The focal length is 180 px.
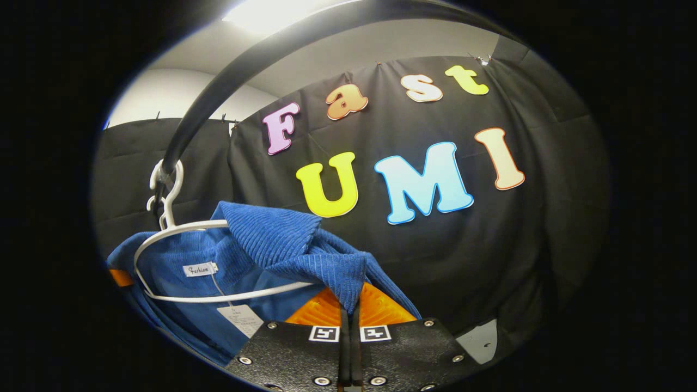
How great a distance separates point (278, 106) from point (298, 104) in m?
0.162

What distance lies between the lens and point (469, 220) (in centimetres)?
55.2

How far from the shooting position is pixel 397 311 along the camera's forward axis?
8.3cm

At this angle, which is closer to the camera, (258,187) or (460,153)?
(460,153)

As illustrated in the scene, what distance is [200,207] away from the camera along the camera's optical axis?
73.4 centimetres

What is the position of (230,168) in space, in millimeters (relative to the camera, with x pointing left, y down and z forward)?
(805, -245, 965)

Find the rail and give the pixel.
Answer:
(228,81)

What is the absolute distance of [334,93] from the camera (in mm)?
766

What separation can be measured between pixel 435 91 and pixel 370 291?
89.2 cm

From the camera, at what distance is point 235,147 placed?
95.0cm

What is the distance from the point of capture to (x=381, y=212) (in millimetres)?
673

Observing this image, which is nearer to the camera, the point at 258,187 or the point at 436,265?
the point at 436,265

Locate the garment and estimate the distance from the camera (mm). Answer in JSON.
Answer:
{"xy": [283, 256], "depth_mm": 107}

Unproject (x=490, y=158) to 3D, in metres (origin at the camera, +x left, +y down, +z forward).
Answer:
(-0.569, -0.192, 0.518)

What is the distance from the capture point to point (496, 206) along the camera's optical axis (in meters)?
0.511

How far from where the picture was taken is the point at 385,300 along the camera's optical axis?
9.7 centimetres

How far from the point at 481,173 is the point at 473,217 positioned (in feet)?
0.653

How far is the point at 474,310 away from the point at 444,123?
0.984m
